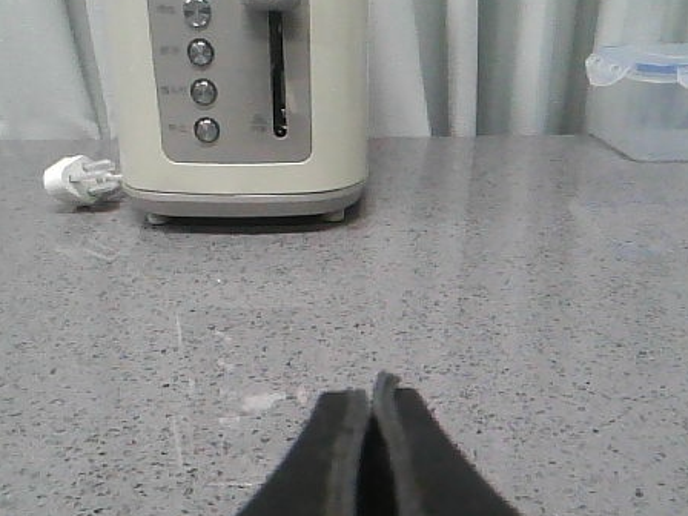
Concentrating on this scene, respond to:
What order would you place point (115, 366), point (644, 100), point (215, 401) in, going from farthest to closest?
point (644, 100), point (115, 366), point (215, 401)

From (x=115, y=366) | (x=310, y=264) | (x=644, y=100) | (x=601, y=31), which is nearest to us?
(x=115, y=366)

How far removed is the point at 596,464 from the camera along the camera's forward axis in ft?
0.809

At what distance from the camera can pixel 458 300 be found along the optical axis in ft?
1.188

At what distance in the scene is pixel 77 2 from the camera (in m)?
0.640

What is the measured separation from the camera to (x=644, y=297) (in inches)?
14.33

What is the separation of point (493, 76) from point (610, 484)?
52.2cm

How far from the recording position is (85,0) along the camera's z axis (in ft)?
2.086

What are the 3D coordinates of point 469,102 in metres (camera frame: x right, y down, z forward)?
(0.114, -0.142, 0.687)

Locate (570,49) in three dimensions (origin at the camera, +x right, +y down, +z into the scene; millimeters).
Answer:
(211, -193, 699)

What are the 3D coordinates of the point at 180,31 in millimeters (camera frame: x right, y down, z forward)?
(-86, -119, 400)

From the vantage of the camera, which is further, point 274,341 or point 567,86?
point 567,86

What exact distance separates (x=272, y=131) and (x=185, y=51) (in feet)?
0.201

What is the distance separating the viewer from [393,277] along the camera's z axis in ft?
1.280

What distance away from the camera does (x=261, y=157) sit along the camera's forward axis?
1.399ft

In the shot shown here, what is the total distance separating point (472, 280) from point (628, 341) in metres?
0.088

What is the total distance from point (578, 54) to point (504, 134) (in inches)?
3.86

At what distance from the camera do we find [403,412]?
11.0cm

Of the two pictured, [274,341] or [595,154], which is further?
[595,154]

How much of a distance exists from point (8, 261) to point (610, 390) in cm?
31.4

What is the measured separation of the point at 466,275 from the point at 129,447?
0.198 meters

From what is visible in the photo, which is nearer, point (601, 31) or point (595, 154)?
point (595, 154)

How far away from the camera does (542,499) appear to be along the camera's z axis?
231 millimetres
